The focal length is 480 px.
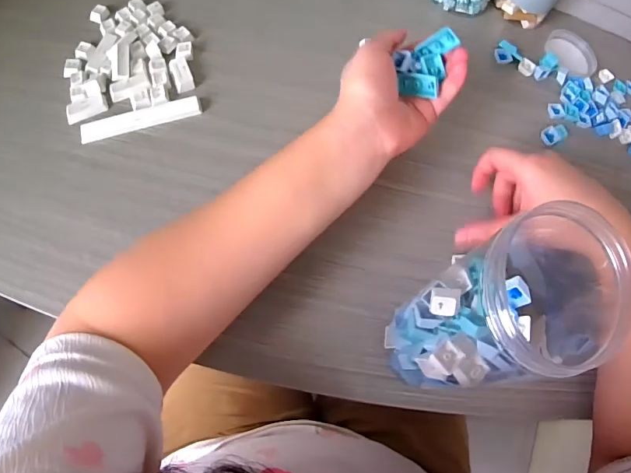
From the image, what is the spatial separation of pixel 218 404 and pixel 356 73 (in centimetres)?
35.3

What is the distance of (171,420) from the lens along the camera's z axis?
474 millimetres

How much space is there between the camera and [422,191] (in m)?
0.423

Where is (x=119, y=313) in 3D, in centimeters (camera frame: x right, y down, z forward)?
(-11.9, 5.0, 27.6)

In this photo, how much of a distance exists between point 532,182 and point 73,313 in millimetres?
341

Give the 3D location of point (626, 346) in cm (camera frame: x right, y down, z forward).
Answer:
(23.5, 9.3, 30.3)

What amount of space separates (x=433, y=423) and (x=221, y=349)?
0.972 ft

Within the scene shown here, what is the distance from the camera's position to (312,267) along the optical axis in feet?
1.283

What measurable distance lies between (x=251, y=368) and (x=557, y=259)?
0.780 feet

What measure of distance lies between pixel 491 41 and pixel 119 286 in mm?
470

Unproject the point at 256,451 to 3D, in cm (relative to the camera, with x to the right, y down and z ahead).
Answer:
(-5.2, 19.8, 40.5)

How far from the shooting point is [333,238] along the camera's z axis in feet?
1.314

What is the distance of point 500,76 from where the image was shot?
0.488 meters

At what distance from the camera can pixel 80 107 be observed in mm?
400

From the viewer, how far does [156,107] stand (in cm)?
40.8

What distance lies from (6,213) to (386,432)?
43.8 centimetres

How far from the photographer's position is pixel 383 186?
0.423m

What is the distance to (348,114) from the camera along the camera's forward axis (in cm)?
32.5
